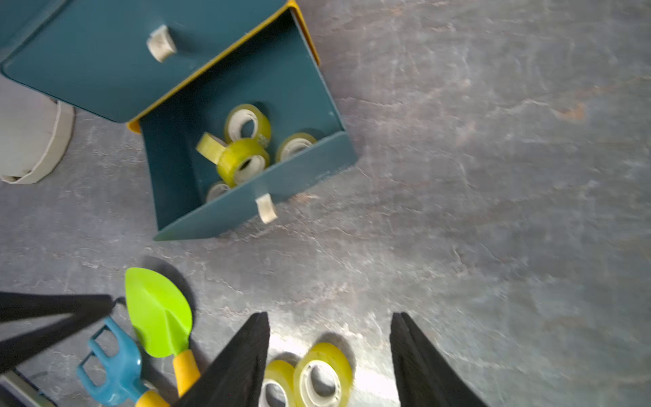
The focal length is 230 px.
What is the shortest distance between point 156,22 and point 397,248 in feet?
0.786

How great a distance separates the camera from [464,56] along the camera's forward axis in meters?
0.213

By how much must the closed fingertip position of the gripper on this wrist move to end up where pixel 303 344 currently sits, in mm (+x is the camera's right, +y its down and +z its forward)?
(-22, 74, 114)

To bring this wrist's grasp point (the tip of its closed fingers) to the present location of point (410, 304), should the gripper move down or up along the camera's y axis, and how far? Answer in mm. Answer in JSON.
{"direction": "down", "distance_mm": 32}

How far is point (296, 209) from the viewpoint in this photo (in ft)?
0.766

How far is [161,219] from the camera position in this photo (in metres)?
0.201

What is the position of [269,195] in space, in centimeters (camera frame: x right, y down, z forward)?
(-5.1, -0.2, 20.3)

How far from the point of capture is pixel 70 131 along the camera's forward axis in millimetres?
359

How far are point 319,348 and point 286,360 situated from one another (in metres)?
0.043

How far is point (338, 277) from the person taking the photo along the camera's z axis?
210 mm

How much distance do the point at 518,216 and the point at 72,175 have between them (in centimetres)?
56.1

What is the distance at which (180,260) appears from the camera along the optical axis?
263mm

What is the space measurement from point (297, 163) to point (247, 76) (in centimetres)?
16.9

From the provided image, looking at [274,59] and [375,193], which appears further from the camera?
[274,59]

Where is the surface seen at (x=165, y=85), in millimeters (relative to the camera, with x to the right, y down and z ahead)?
(-138, -90, 196)

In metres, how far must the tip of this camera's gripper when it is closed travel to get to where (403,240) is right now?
0.126

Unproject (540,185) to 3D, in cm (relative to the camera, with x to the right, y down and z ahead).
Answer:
(16.8, -0.9, 18.0)

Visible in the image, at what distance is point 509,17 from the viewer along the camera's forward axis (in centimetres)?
20.7

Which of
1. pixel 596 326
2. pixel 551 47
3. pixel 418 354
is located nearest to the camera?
pixel 418 354

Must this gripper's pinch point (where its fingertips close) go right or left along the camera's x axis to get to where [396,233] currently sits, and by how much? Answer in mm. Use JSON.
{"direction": "right", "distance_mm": 62}

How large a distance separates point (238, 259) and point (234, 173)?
8.8 centimetres

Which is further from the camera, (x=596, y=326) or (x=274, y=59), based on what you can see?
(x=274, y=59)

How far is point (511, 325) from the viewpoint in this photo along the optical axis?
170mm

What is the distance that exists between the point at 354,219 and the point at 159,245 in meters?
0.238

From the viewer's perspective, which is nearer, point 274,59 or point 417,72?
point 417,72

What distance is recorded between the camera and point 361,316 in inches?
7.84

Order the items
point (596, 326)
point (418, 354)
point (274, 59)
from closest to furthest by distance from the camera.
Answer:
point (418, 354) < point (596, 326) < point (274, 59)
